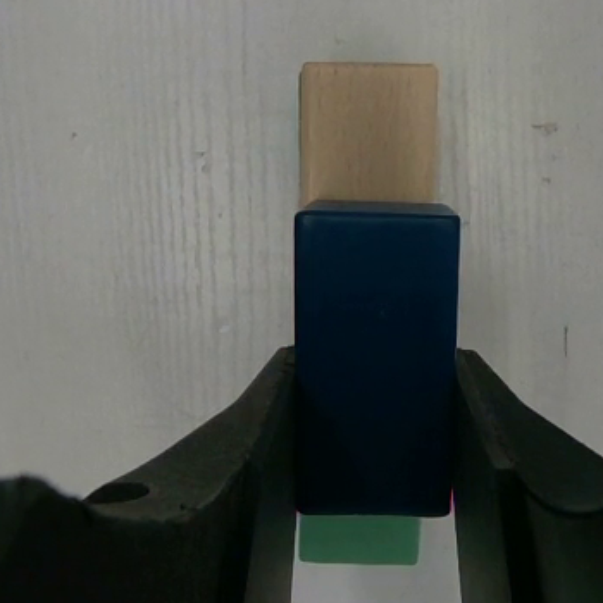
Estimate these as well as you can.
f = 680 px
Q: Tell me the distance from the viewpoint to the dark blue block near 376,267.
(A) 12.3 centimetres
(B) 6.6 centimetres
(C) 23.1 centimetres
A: A
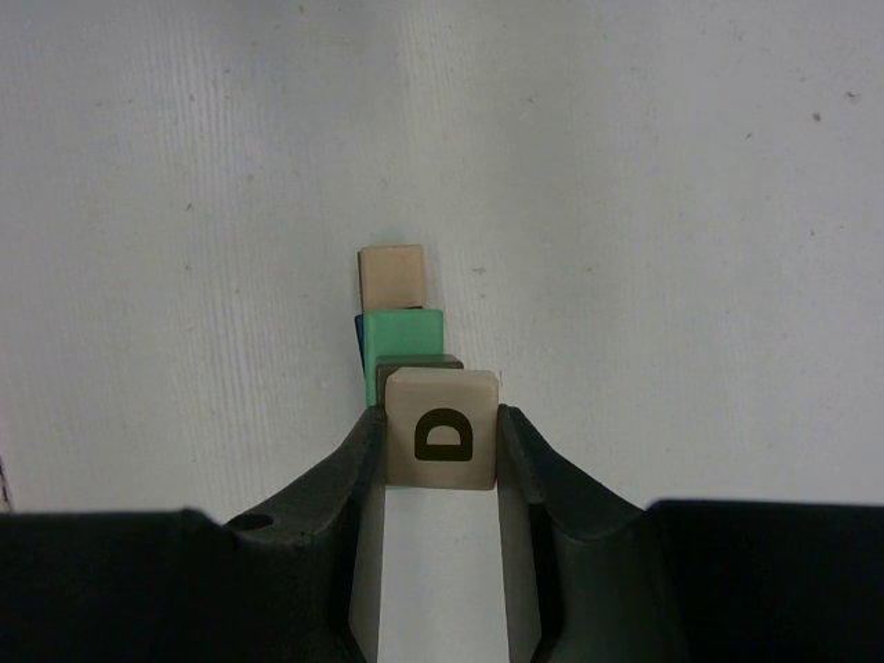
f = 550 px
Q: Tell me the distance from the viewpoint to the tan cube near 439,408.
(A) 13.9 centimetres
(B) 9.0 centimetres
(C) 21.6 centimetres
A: A
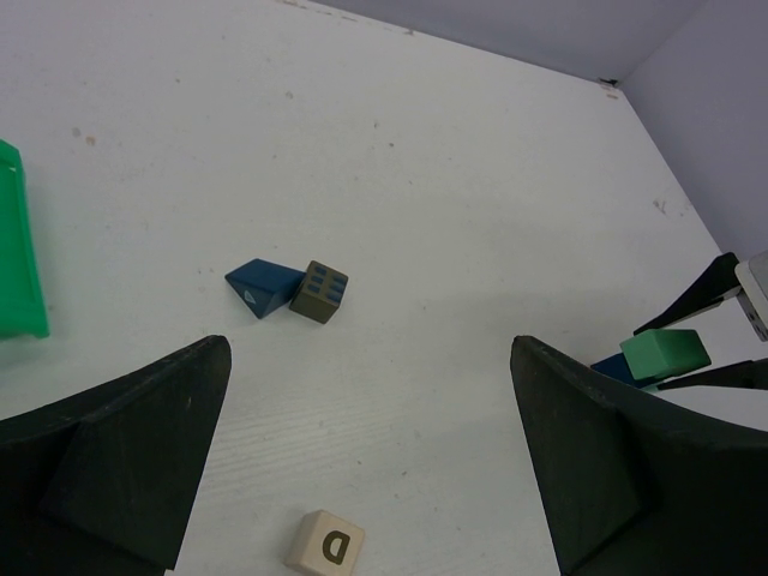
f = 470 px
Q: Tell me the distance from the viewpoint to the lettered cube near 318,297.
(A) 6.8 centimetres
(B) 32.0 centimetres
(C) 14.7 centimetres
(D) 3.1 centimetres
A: B
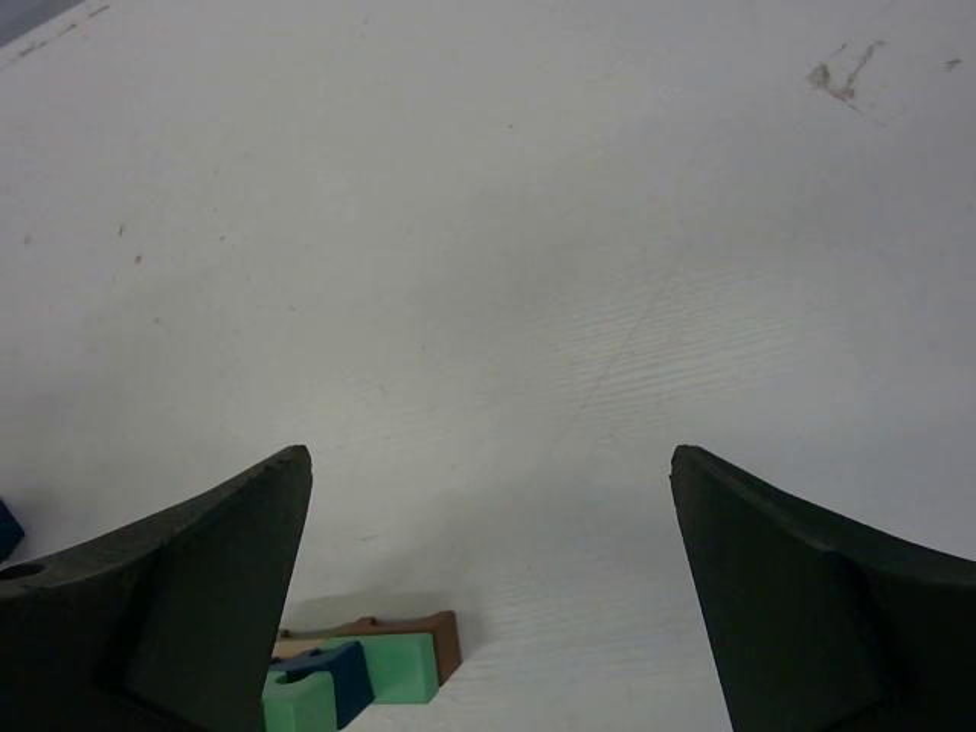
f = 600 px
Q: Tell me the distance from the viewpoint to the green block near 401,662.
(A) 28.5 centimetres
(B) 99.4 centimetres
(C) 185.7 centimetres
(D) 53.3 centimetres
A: A
